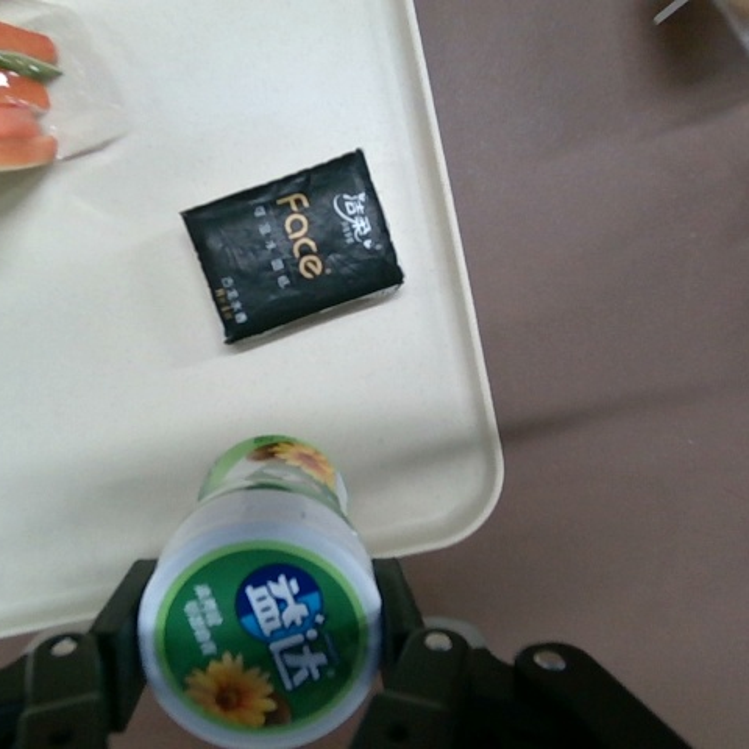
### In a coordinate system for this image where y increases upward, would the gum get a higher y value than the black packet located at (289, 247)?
No

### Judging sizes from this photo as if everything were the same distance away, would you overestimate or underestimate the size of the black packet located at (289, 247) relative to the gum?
Underestimate

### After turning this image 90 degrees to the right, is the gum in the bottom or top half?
Top

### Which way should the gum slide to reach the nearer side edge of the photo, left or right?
Left

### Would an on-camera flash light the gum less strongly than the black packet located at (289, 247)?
No

